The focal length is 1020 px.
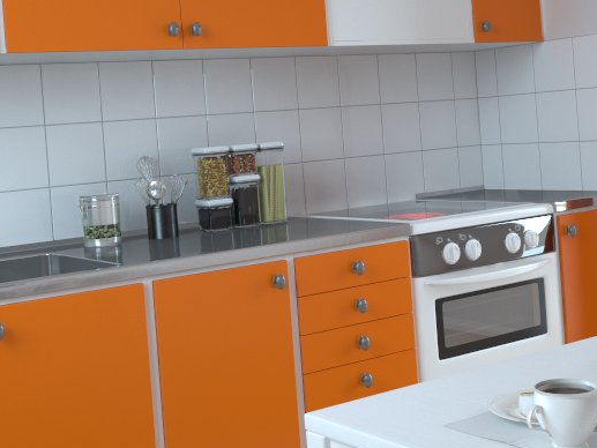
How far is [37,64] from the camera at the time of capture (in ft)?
9.87

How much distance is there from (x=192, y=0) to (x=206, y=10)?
0.17ft

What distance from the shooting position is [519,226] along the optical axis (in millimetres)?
3239

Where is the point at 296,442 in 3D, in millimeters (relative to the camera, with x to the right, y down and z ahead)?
(-7, 580, 2780)

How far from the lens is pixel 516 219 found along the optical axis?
3243 mm

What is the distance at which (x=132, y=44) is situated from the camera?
9.16 ft

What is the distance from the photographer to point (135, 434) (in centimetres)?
250

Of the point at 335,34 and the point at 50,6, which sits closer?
the point at 50,6

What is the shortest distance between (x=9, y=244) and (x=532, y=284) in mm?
1624

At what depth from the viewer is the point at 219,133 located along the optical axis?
338 cm

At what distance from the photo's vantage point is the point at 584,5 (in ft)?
11.8

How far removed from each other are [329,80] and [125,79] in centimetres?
80

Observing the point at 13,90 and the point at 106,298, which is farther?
the point at 13,90

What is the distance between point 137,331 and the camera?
8.18 feet

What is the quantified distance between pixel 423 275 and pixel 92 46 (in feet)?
3.78

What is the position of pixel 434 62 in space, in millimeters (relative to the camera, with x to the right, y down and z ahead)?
(525, -621, 3925)

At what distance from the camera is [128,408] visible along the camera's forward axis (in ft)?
8.17

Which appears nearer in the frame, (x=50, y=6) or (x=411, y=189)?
(x=50, y=6)

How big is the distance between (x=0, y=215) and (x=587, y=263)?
189 centimetres

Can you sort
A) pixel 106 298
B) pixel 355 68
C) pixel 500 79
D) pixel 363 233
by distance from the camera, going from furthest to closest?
pixel 500 79 > pixel 355 68 > pixel 363 233 > pixel 106 298

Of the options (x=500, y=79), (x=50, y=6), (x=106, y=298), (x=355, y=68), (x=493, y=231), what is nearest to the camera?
(x=106, y=298)

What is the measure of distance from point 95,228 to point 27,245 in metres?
0.24

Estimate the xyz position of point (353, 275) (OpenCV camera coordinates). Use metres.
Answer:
(0.15, 0.14, 2.87)
